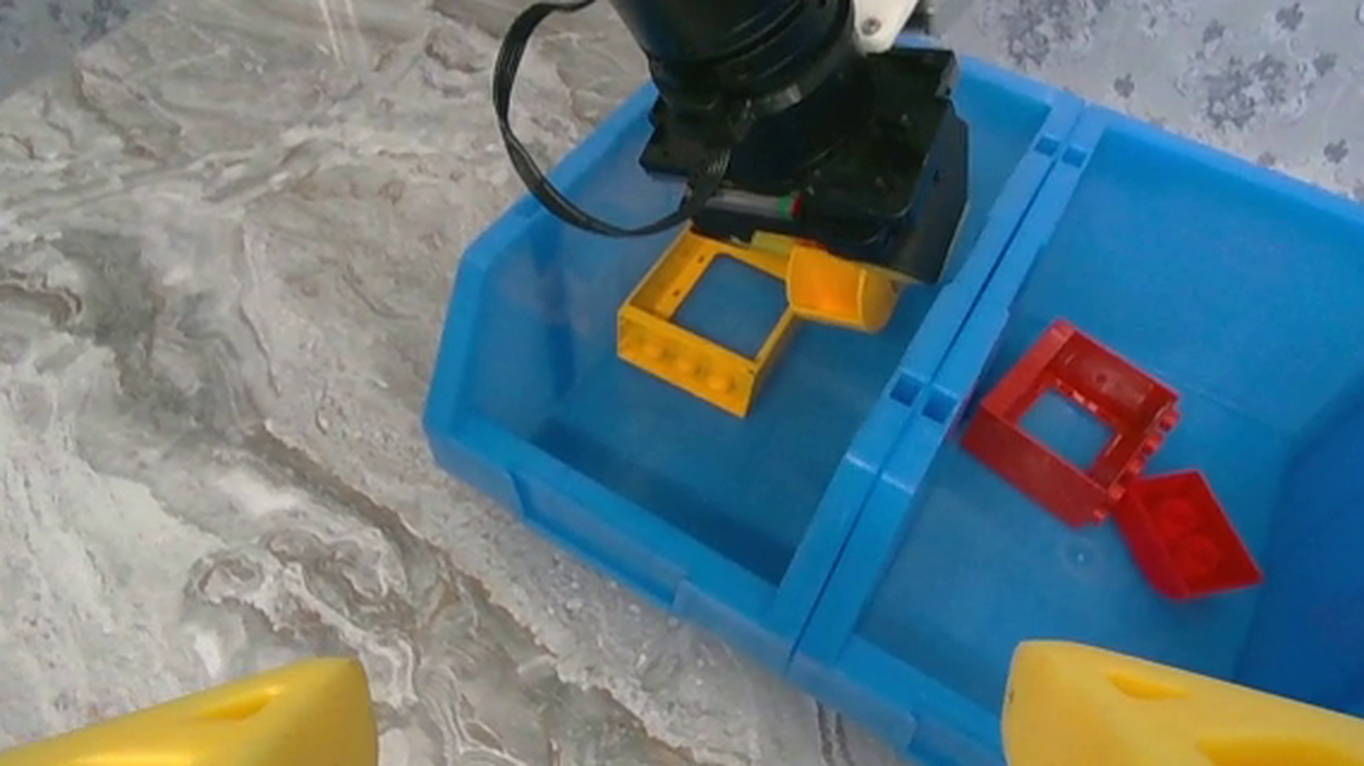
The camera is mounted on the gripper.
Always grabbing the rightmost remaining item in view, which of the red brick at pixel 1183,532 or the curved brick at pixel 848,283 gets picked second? the curved brick
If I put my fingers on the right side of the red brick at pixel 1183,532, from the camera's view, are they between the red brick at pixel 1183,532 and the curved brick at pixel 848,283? no
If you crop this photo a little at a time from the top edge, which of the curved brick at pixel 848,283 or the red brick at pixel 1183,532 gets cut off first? the curved brick
